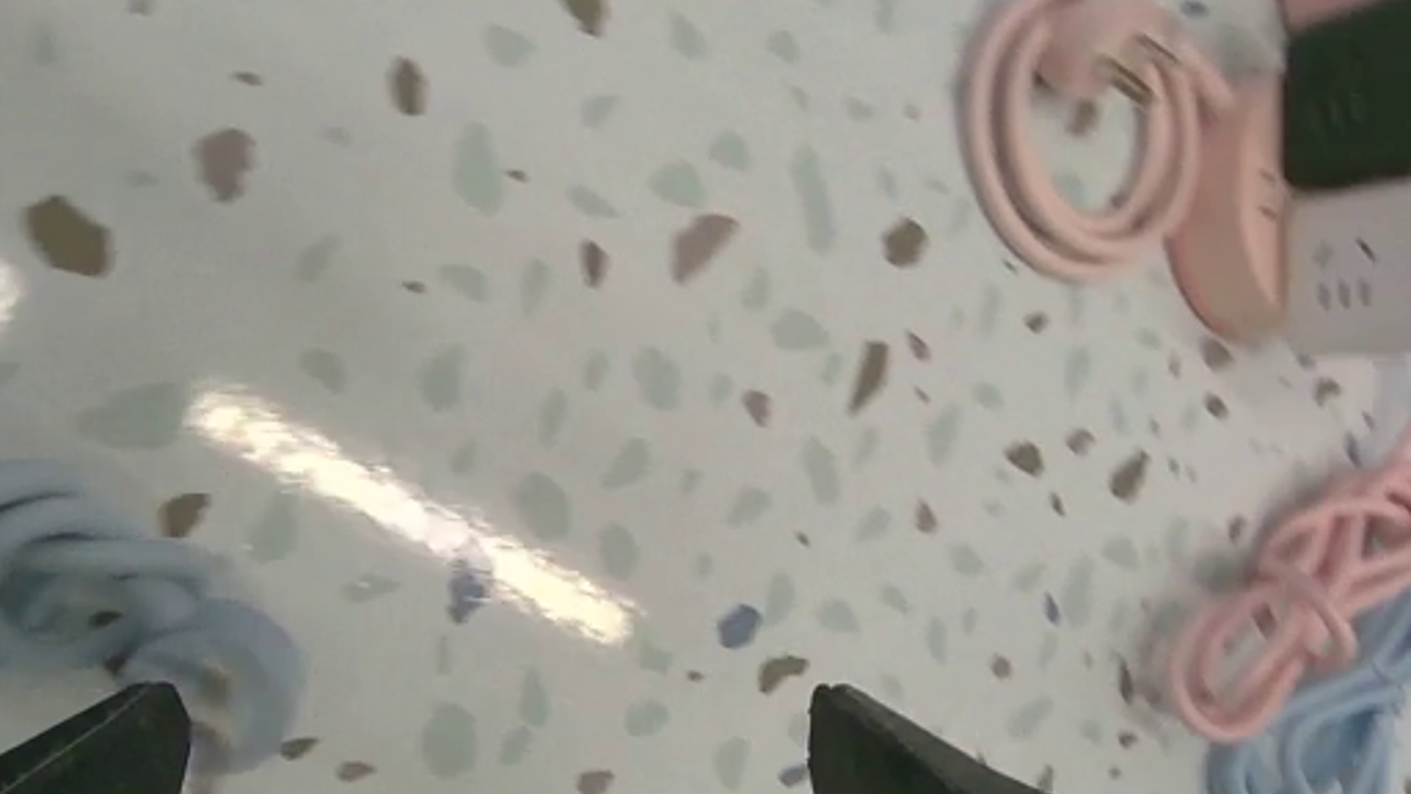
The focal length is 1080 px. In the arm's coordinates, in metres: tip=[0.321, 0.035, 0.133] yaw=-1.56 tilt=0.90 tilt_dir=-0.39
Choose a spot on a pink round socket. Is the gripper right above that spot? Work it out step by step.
Pink round socket: at (1224, 252)
Going straight down, the gripper lands at: (285, 607)
Gap right in the image ≈ 0.338 m
Gap up in the image ≈ 0.116 m
Image right, in the arm's axes = (cos(yaw), sin(yaw)) = (cos(-1.56), sin(-1.56)) = (0.011, -1.000)
Image up, in the arm's axes = (-sin(yaw), cos(yaw)) = (1.000, 0.011)
Move = gap right * image right + gap up * image up = 0.338 * (0.011, -1.000) + 0.116 * (1.000, 0.011) = (0.120, -0.337) m
Target = tip + move = (0.321, 0.035) + (0.120, -0.337) = (0.441, -0.302) m
Length of the move = sqrt(0.120^2 + (-0.337)^2) = 0.358 m
Lined up (within 0.02 m)? 0.358 >= 0.02, so no
